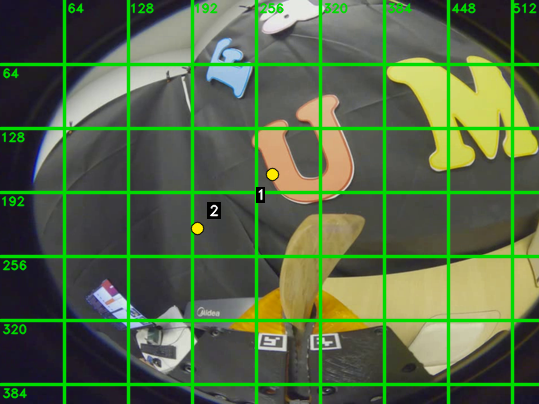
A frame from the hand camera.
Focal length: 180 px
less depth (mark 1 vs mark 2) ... mark 1
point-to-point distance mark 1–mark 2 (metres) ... 0.445
